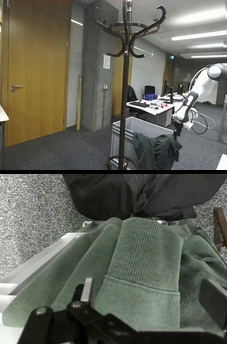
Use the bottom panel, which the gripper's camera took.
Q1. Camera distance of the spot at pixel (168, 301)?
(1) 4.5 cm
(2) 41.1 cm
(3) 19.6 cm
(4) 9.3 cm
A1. 3

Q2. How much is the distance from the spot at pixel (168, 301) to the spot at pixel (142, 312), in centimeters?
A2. 3.0 cm.

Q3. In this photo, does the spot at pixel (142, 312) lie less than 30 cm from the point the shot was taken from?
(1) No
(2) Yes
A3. 2

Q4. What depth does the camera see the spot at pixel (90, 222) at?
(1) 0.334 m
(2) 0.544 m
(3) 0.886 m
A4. 3

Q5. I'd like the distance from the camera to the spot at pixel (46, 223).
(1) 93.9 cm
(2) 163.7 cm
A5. 1

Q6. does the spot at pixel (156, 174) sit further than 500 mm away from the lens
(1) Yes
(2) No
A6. 1

